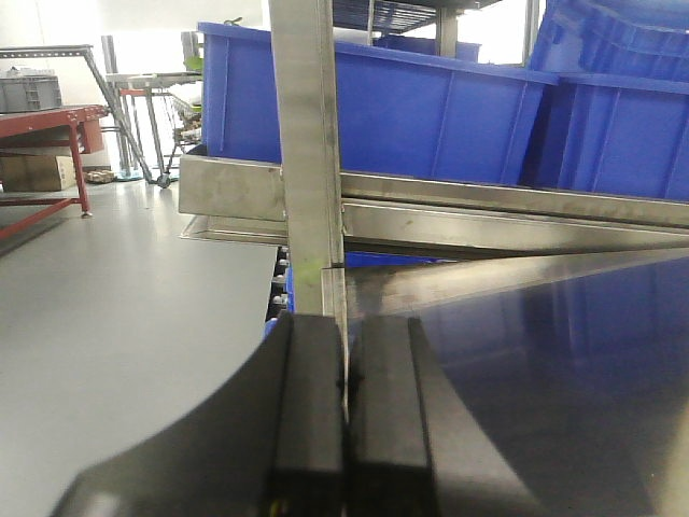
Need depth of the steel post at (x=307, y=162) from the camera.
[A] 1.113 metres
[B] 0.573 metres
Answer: B
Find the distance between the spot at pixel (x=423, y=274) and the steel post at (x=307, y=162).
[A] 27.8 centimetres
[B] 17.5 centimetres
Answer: B
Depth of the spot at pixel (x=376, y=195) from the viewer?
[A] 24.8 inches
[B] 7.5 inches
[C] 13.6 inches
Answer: A
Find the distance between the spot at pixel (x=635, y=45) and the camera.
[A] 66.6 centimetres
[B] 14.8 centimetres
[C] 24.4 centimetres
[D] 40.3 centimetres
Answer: A
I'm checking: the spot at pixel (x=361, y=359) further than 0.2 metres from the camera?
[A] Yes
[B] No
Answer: B
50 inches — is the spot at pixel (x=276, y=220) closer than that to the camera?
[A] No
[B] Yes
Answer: B
